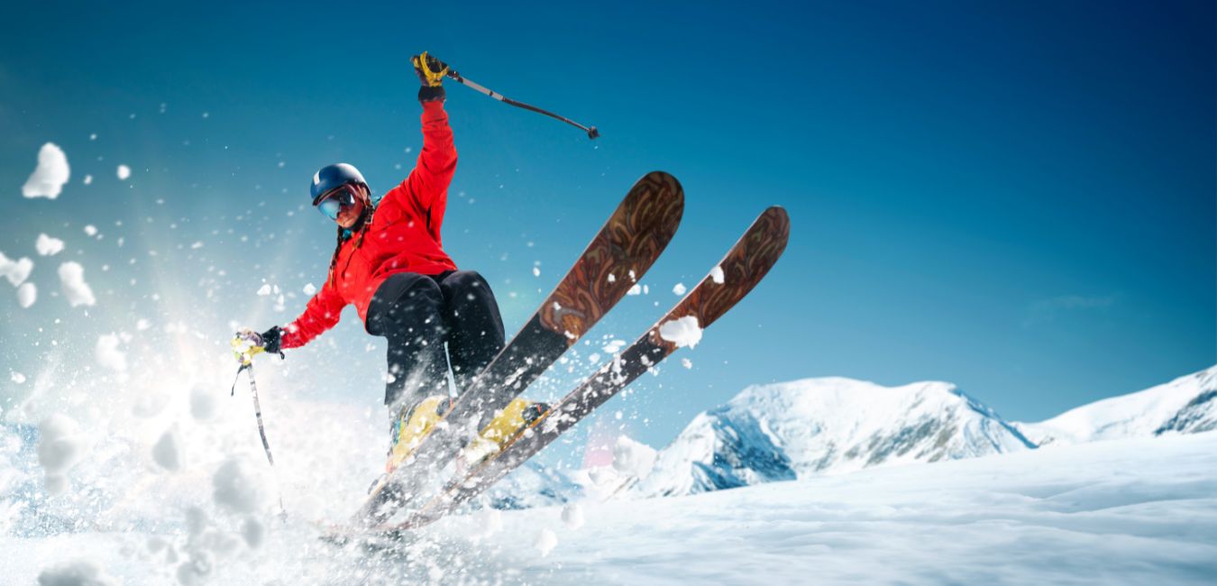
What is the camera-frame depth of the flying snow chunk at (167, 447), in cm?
341.8
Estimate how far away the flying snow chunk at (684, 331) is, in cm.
401.2
